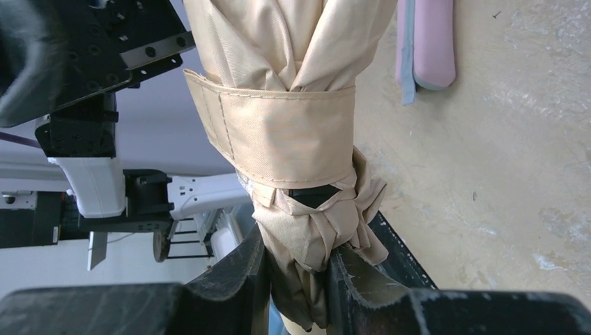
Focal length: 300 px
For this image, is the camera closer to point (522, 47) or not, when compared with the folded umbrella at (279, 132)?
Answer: No
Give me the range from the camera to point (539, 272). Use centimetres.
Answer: 36.9 centimetres
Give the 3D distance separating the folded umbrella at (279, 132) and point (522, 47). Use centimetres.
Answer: 45.4 centimetres
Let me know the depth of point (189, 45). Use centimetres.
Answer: 18.5 centimetres
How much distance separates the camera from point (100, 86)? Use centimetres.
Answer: 15.7 centimetres
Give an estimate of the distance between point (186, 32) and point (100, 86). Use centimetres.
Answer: 6.1 centimetres
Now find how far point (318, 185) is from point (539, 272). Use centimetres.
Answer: 41.1 centimetres
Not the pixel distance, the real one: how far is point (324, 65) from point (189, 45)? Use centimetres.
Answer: 13.4 centimetres
